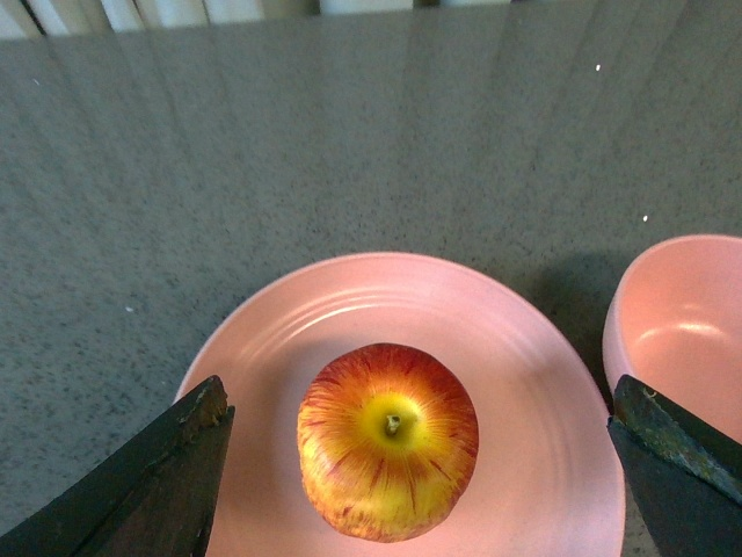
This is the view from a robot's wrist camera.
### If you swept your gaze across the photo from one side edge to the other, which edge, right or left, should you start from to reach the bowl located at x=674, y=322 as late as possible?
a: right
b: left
b

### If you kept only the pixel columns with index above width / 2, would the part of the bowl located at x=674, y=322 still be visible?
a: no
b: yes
b

